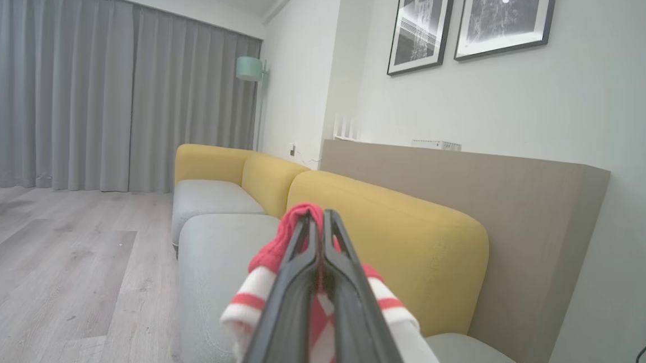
### Which is more close to camera, the point at (268, 7) or the point at (487, 355)?
The point at (487, 355).

### Estimate the camera's range to the point at (54, 41).
Roughly 2.61 metres.

### Please tell me whether the point at (150, 25) or the point at (398, 17) is farther from the camera.
The point at (150, 25).

### Compute the depth of the point at (349, 37) in camera coordinates.
Roughly 2.04 metres.

